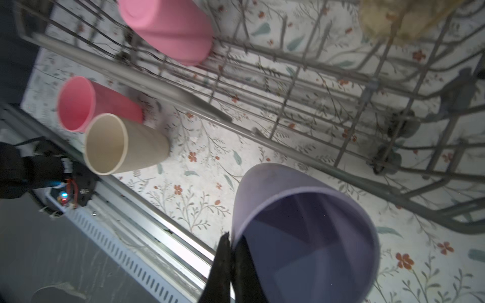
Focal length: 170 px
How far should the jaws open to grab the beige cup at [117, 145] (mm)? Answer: Roughly 69 millimetres.
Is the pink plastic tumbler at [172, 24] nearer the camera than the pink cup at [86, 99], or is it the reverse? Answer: The pink plastic tumbler.
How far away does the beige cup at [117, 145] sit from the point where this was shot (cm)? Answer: Roughly 27.4 centimetres.
